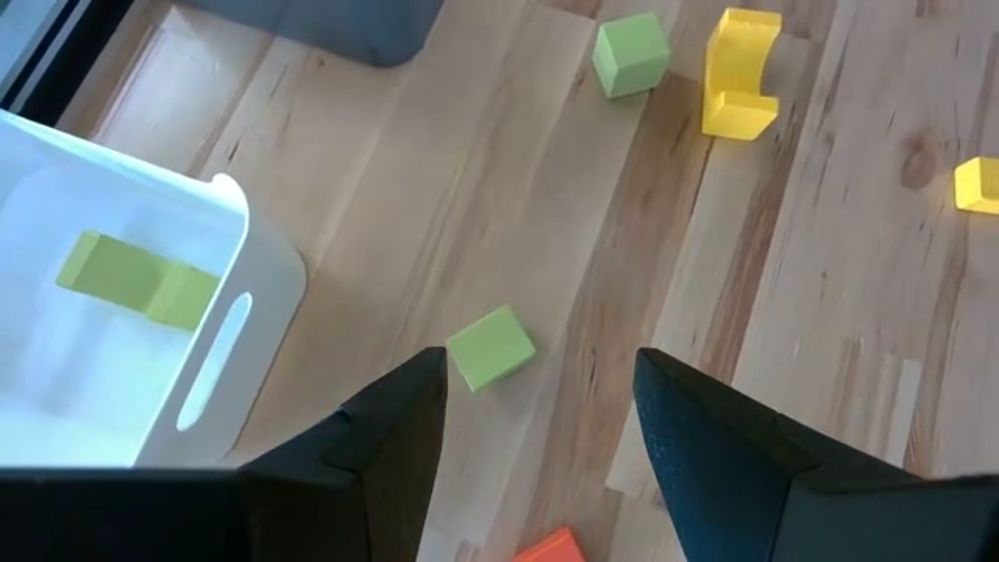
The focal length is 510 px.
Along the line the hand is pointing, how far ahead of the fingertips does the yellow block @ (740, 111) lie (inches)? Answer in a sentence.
That'd be 7.1 inches.

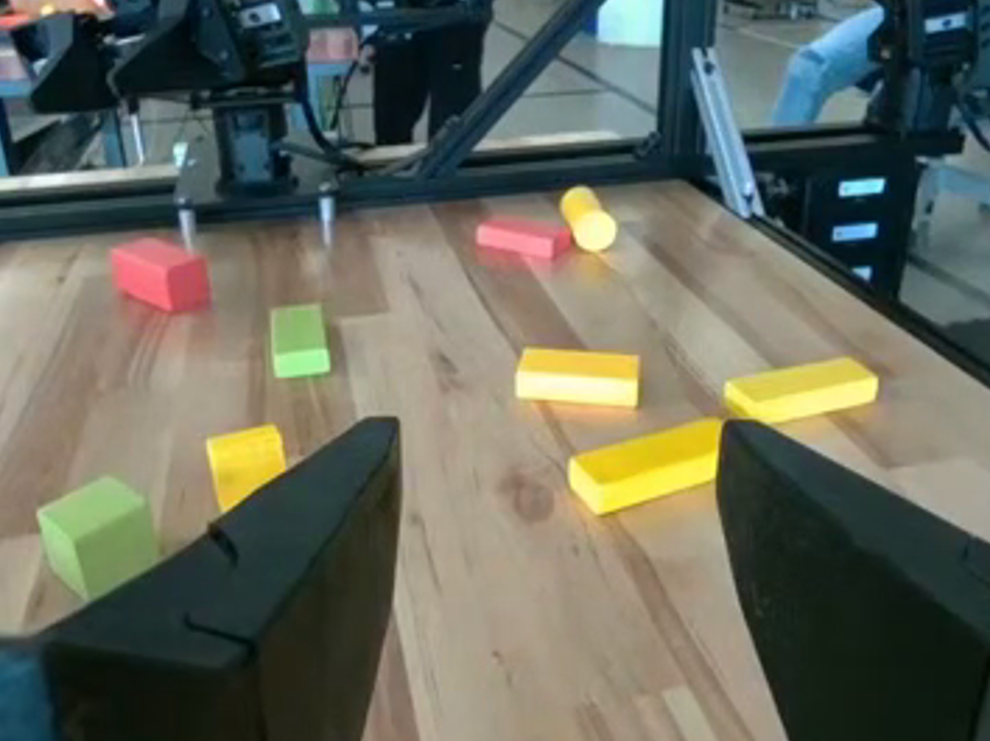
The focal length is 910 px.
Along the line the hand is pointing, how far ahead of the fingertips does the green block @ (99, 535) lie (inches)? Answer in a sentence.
That'd be 7.3 inches.

